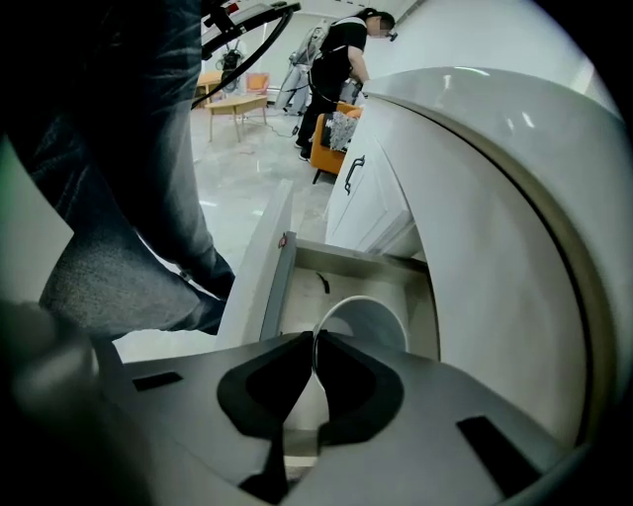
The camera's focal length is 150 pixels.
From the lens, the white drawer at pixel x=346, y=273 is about 23.4 centimetres away.
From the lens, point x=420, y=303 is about 20.7 centimetres away.
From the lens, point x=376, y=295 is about 23.5 centimetres away.
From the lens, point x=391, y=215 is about 19.1 centimetres away.
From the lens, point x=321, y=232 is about 94.9 centimetres away.
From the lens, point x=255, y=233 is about 10.8 centimetres away.
